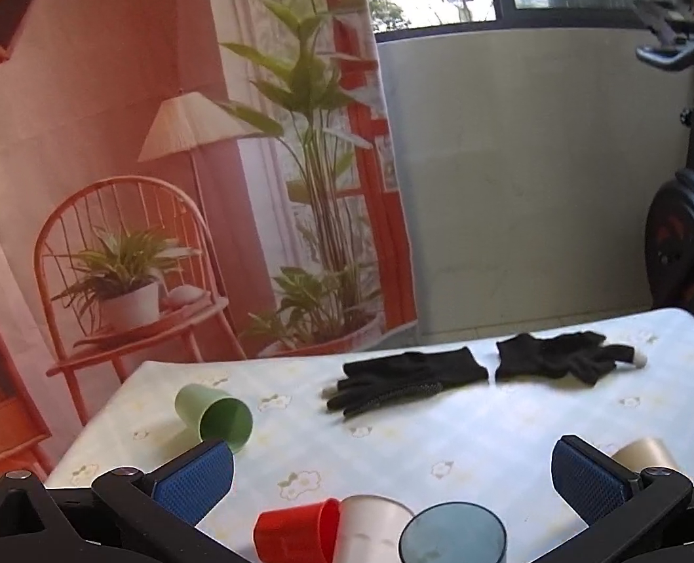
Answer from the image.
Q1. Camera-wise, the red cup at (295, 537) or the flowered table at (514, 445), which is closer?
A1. the red cup

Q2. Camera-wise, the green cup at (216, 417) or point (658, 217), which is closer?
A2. the green cup at (216, 417)

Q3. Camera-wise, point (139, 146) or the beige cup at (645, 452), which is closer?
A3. the beige cup at (645, 452)

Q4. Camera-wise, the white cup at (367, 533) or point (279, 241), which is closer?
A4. the white cup at (367, 533)

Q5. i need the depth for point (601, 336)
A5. around 0.565 m

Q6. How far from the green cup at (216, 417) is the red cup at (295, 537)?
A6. around 0.241 m

